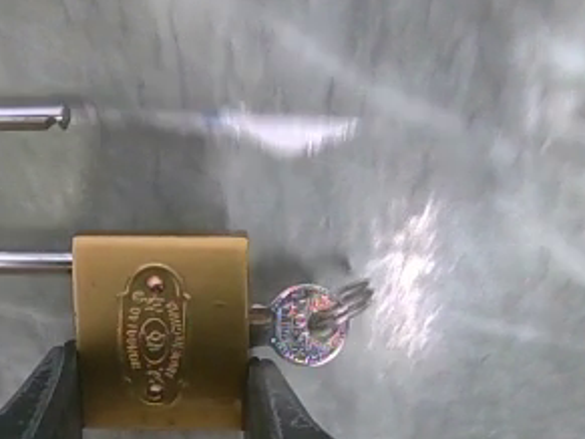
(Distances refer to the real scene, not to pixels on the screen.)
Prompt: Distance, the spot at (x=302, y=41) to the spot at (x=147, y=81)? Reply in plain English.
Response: A straight line from the spot at (x=302, y=41) to the spot at (x=147, y=81) would be 3.0 cm long.

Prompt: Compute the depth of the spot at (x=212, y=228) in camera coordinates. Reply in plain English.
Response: Measured from the camera, the spot at (x=212, y=228) is 15.6 cm away.

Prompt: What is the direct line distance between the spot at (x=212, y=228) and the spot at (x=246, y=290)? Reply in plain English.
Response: distance from the spot at (x=212, y=228) to the spot at (x=246, y=290) is roughly 2.0 cm

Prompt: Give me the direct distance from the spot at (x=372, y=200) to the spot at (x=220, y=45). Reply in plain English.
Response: As the crow flies, the spot at (x=372, y=200) to the spot at (x=220, y=45) is 4.2 cm.

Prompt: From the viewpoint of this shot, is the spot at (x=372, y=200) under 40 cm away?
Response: Yes

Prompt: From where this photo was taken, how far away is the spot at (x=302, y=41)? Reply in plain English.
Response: The camera's distance to the spot at (x=302, y=41) comes out to 15.3 cm.

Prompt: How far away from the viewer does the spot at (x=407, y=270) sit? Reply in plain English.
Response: The spot at (x=407, y=270) lies at roughly 16.1 cm from the camera.

